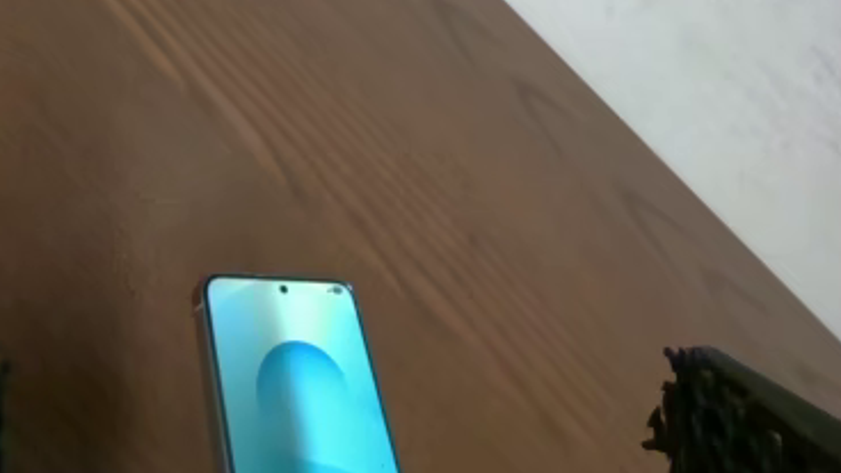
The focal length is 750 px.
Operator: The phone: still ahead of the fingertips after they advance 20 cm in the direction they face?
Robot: No
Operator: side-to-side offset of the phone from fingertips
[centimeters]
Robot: left 0.9
